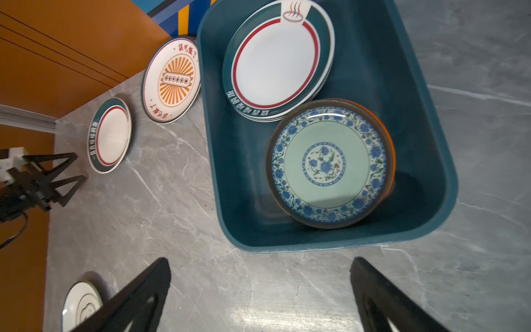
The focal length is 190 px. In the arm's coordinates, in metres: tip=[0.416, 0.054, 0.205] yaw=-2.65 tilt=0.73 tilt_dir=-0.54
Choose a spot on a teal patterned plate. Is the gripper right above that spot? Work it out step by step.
Teal patterned plate: at (327, 166)
Spot straight below the gripper: (309, 220)
Error right in the image ≈ 0.025 m
Error up in the image ≈ 0.065 m
Image right, in the arm's axes = (cos(yaw), sin(yaw)) = (cos(-2.65), sin(-2.65)) = (-0.882, -0.472)
Image up, in the arm's axes = (-sin(yaw), cos(yaw)) = (0.472, -0.882)
Move = error right × image right + error up × image up = 0.025 × (-0.882, -0.472) + 0.065 × (0.472, -0.882) = (0.009, -0.069) m
Goal = tip + move = (0.416, 0.054) + (0.009, -0.069) = (0.425, -0.015) m
Length of the move = √(0.009² + (-0.069)²) = 0.070 m
Lined up (within 0.02 m)? 0.070 ≥ 0.02, so no
